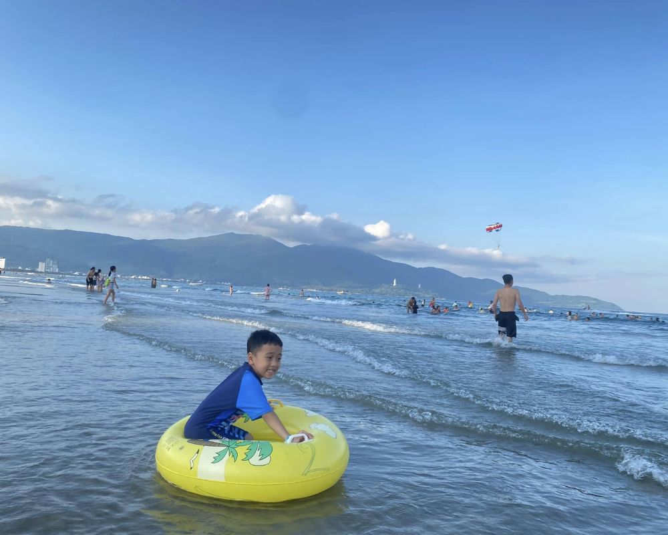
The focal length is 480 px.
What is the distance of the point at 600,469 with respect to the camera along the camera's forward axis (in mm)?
4816

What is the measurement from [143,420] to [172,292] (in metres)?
54.3

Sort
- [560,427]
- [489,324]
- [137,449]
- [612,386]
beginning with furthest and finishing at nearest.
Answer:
[489,324]
[612,386]
[560,427]
[137,449]

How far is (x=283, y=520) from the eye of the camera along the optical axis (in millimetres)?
3389

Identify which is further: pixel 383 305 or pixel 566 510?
pixel 383 305

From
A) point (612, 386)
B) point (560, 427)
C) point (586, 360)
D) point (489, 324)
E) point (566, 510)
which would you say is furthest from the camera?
point (489, 324)

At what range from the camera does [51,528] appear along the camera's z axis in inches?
120

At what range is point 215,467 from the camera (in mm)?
3680

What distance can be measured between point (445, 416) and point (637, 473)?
2227 millimetres

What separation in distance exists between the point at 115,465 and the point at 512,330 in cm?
1326

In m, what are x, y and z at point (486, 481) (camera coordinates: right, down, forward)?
(1.37, 1.92, 4.27)

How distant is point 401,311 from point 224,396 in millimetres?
40889

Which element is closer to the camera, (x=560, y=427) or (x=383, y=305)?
(x=560, y=427)

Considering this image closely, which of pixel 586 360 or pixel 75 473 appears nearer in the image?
pixel 75 473

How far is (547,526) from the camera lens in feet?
11.4

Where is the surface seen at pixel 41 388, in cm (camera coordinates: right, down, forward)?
(-399, 164, 648)

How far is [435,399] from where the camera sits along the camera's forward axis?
7.37m

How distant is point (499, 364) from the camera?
11.4m

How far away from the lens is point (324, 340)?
14.9m

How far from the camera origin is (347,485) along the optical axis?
4074mm

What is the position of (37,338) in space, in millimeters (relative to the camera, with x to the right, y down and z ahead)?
(-6890, 1639, 11062)

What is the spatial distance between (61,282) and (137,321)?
57.7 m

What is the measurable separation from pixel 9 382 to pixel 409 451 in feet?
18.4
